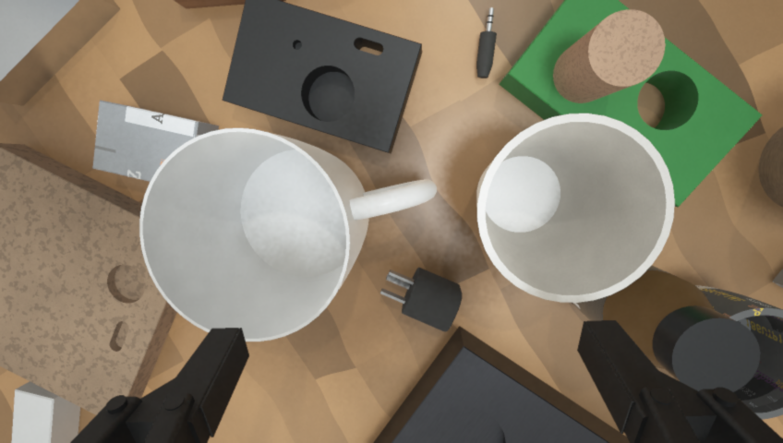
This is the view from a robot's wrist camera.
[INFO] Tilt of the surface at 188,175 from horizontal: 89°
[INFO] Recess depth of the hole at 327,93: 1.6 cm
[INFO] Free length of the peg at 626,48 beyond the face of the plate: 4.6 cm
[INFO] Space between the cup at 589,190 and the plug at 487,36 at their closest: 4.5 cm
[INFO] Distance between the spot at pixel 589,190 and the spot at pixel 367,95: 13.1 cm
